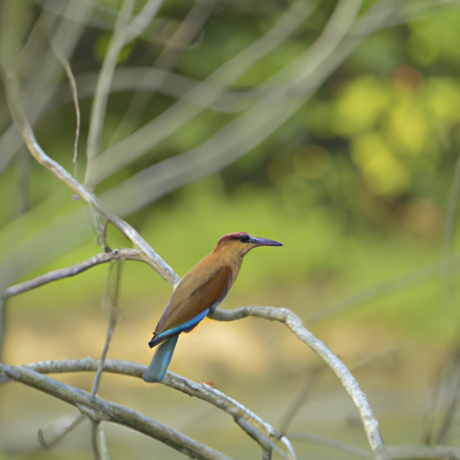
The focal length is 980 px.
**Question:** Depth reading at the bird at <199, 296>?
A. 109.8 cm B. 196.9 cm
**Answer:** A.

